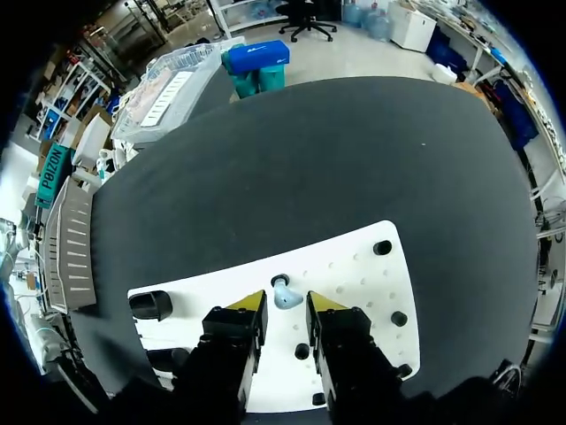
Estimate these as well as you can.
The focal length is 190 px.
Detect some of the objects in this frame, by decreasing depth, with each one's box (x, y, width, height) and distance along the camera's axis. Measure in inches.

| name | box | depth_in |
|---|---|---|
| teal box | [231, 72, 27, 26] | 34.5 |
| teal box | [258, 65, 27, 27] | 31.9 |
| white perforated board | [140, 71, 54, 57] | 15.0 |
| white perforated board | [128, 220, 292, 193] | 5.2 |
| light blue plastic piece | [273, 278, 30, 32] | 3.9 |

